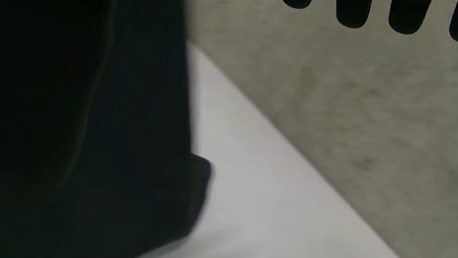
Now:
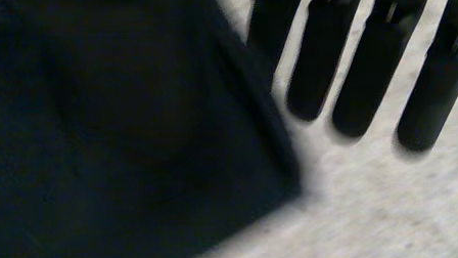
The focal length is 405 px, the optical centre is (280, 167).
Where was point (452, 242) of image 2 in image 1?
out of view
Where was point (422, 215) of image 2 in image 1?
out of view
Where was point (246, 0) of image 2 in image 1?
out of view
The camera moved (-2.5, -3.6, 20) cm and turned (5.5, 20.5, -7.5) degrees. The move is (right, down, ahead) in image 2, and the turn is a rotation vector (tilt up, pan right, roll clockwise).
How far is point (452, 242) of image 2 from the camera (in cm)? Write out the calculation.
Same point in image 1: out of view, so can't triangulate
Depth by eye ≈ 48.6 cm
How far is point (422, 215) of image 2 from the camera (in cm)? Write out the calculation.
Same point in image 1: out of view, so can't triangulate
Depth by eye ≈ 49.1 cm
